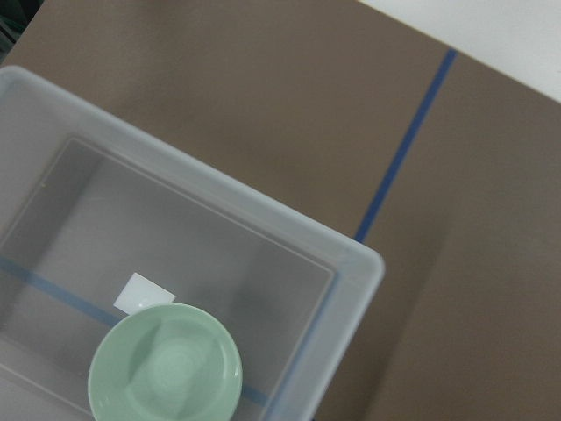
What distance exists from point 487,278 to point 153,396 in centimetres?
32.7

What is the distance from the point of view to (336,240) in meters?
0.291

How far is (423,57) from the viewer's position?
16.78 inches

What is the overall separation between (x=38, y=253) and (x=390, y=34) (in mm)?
409

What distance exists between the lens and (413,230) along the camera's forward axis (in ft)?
1.297

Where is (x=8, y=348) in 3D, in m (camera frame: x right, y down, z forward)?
(-0.240, 0.120, 0.357)

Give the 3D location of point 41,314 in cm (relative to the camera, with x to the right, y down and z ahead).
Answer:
(-21.4, 9.1, 36.3)

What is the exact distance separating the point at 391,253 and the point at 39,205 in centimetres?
33.4

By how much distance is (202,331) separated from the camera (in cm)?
36.9

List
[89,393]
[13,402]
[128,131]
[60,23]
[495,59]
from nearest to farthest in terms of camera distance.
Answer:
[128,131]
[89,393]
[13,402]
[60,23]
[495,59]

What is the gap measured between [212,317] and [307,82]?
0.806 ft

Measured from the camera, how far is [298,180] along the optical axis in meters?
0.397

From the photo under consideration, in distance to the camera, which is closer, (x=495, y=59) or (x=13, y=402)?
(x=13, y=402)

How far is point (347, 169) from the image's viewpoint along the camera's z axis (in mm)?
402

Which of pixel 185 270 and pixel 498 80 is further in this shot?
pixel 498 80

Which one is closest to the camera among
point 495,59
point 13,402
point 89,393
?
point 89,393

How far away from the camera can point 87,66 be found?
404 millimetres

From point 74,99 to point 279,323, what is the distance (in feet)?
0.813

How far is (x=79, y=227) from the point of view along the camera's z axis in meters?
0.377

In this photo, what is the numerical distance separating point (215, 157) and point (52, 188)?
154mm

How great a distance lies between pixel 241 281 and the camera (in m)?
0.378

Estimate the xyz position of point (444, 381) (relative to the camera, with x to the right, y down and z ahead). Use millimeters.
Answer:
(151, 155, 375)

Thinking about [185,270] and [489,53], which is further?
[489,53]
